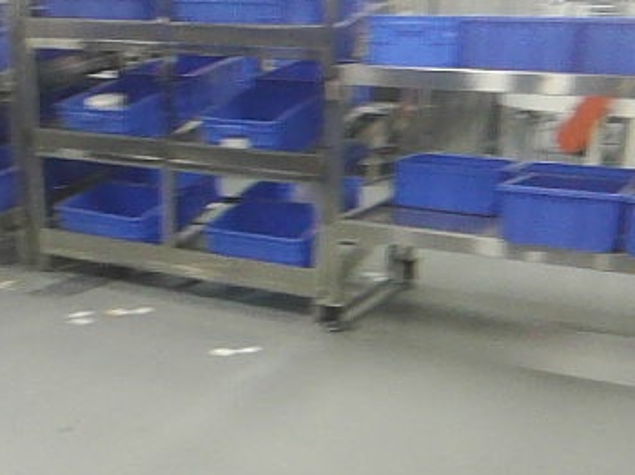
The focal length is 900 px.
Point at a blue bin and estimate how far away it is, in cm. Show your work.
Position in the image: (447, 184)
Opposite edges: (448, 211), (454, 155)
Size in the image = sqrt((454 - 448)^2 + (211 - 155)^2) = 56 px
True size ≈ 18.5 cm
Distance from the camera = focal length * true size / size in the image = 900 * 18.5 / 56 = 297.3 cm
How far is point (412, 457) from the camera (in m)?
2.17
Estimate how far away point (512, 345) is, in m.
2.90
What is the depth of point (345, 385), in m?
2.58
